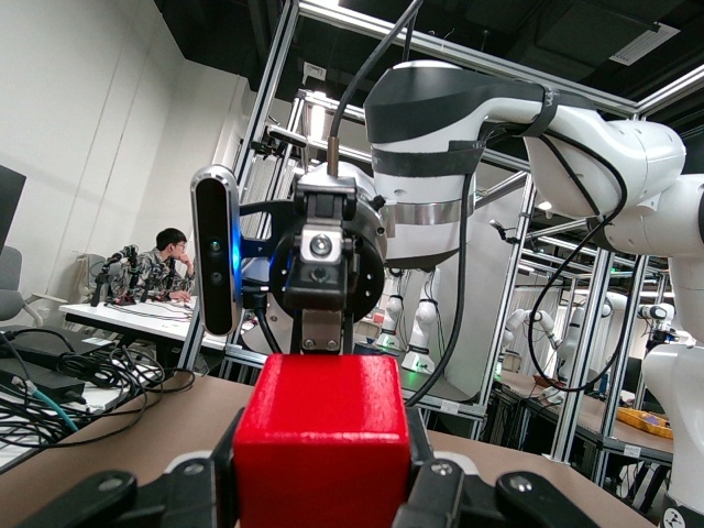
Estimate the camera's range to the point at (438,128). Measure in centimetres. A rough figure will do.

35 cm, roughly.

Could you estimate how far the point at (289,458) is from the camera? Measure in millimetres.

109 mm.

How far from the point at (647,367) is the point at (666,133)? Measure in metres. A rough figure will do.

About 0.50 m, straight-line.

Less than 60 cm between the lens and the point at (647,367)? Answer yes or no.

no

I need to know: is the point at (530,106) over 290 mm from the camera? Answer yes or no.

yes

